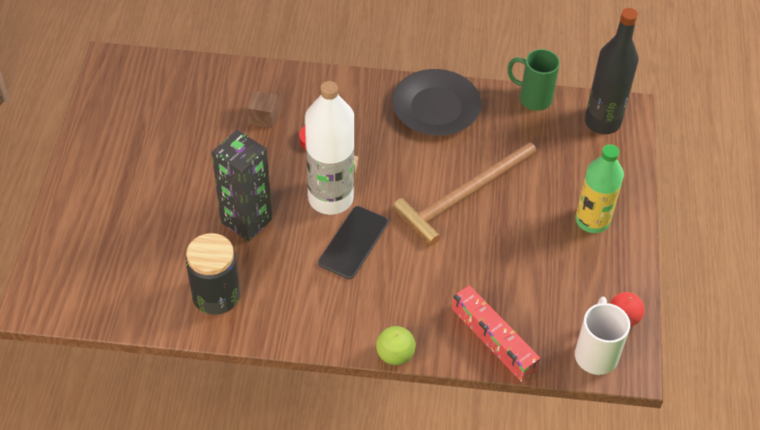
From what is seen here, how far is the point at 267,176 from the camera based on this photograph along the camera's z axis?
2305 mm

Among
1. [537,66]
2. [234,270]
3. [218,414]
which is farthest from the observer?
[218,414]

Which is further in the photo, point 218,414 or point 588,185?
point 218,414

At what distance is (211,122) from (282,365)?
577 mm

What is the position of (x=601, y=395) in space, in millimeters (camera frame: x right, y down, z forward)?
(387, 315, 2212)

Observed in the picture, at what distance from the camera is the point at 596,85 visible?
8.141 ft

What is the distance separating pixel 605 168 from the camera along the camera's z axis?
7.504 ft

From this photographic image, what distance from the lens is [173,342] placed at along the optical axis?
2.25m

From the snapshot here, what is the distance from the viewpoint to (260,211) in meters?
2.36

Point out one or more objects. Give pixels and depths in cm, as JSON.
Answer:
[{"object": "box", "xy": [242, 184], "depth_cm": 224.7}, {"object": "hammer", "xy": [457, 195], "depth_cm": 243.3}]

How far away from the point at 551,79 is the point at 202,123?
70.8 centimetres

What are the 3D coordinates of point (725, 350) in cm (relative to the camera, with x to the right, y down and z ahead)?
(88.5, 34.8, 324.5)

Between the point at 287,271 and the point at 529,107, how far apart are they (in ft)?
2.07

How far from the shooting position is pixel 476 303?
2.26 meters

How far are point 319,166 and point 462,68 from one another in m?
1.58

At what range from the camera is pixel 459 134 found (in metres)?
2.56

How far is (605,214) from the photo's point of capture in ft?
7.78

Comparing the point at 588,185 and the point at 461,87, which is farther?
the point at 461,87
